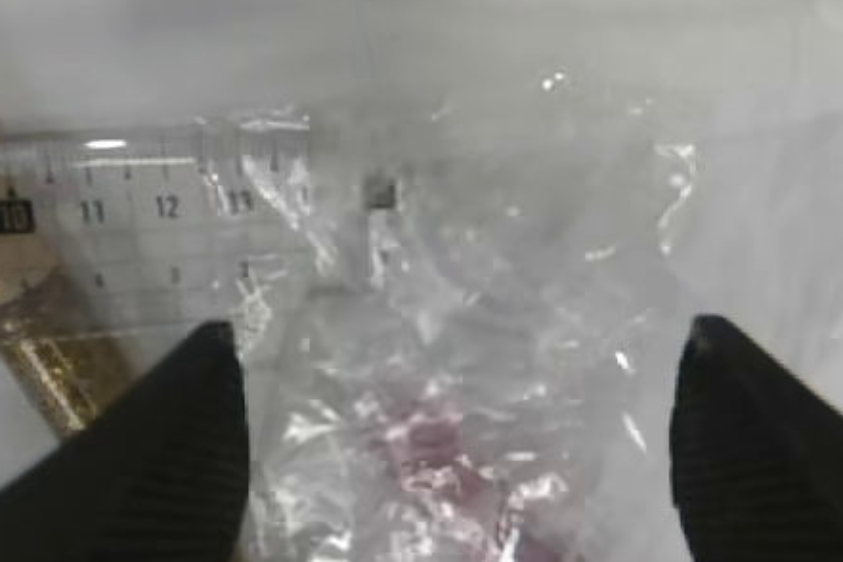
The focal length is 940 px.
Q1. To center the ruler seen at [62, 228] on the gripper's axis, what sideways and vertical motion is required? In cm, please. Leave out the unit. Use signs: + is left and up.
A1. [5.5, 0.9]

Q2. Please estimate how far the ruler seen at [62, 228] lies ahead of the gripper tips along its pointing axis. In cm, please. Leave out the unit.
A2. 1.7

